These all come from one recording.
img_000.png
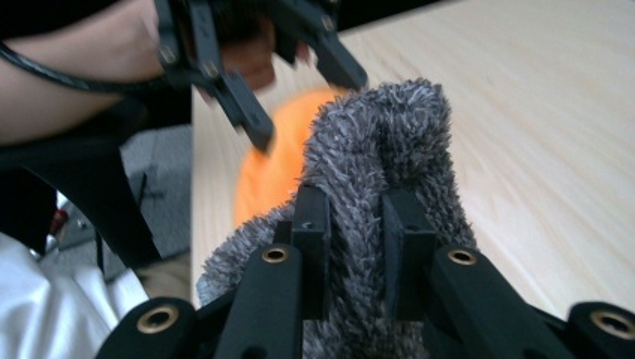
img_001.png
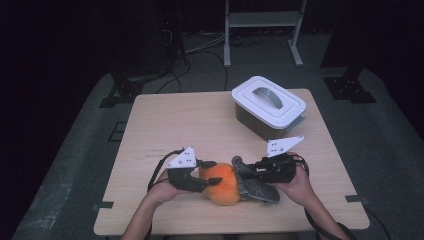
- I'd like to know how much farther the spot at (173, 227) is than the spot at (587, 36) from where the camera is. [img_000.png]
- 84.5 centimeters.
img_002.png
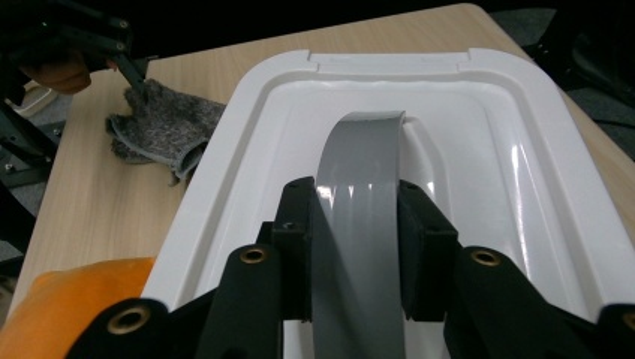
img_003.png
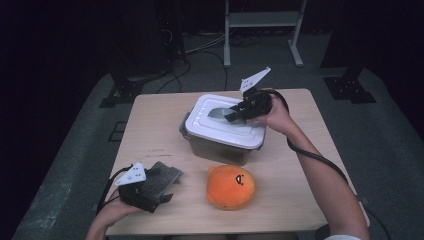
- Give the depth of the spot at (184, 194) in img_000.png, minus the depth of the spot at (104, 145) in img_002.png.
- 96.2 centimeters.
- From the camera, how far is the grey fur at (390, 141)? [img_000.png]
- 8.1 centimeters.
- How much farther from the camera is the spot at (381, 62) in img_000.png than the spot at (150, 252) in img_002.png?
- 13.5 centimeters.
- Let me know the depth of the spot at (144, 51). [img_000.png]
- 27.8 centimeters.
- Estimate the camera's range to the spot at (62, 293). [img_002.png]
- 18.8 centimeters.
